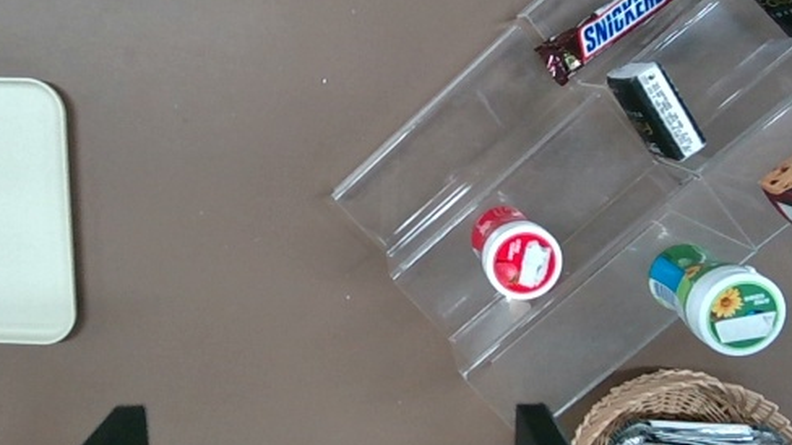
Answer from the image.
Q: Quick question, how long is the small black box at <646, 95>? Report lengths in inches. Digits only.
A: 3.0
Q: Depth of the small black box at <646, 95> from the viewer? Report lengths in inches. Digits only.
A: 17.1
